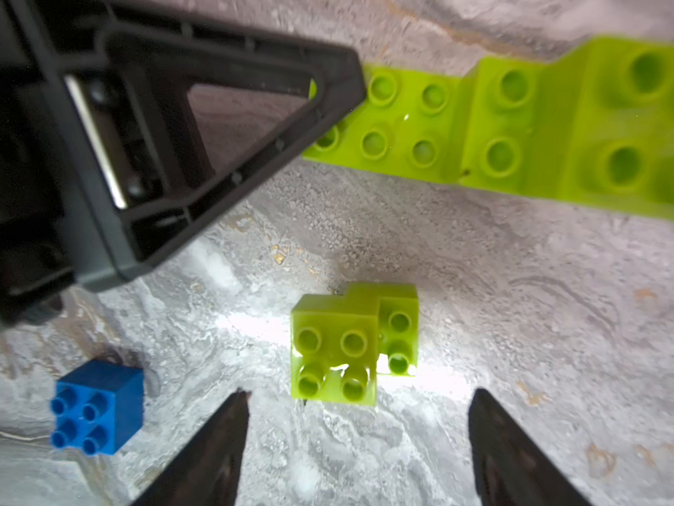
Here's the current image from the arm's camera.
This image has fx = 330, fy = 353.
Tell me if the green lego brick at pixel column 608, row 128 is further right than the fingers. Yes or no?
yes
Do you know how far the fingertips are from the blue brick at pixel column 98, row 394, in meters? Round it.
0.14 m away.
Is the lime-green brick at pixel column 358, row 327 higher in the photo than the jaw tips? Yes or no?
Yes.
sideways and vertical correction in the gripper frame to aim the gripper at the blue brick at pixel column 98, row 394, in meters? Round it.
The gripper should go 0.12 m to the left and 0.05 m down.
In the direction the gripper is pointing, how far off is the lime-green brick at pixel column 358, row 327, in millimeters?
That'd be 25 mm.
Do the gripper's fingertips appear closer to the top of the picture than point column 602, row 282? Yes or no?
No.
